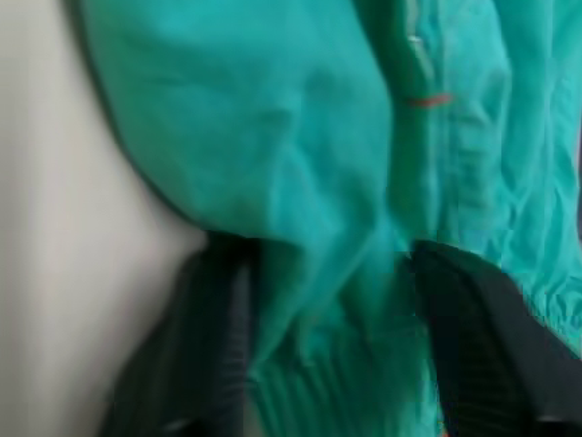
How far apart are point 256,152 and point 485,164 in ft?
0.169

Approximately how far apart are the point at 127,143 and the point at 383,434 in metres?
0.069

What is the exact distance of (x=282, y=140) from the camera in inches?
2.92

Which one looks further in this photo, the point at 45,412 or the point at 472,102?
the point at 472,102

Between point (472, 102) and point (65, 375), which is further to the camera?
point (472, 102)

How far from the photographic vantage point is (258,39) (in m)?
0.069

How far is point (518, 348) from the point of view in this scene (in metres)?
0.066

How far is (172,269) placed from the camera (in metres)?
0.077

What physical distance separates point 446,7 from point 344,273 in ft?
0.151

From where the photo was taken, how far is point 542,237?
0.523ft

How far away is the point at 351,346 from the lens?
9.6 cm

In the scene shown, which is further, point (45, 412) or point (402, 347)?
point (402, 347)

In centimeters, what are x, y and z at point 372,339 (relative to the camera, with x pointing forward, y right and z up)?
(9.6, 1.5, -2.2)

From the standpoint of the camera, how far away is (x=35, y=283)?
65mm

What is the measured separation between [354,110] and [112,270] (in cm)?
4.2

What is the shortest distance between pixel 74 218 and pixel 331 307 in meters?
0.046

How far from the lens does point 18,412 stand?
0.064 m

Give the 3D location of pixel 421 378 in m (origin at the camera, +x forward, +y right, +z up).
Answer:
(0.099, 0.024, -0.029)

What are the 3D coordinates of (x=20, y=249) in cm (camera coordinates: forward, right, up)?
(6.3, -3.3, -0.4)

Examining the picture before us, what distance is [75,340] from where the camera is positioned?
69mm

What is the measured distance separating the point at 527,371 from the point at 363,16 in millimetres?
57
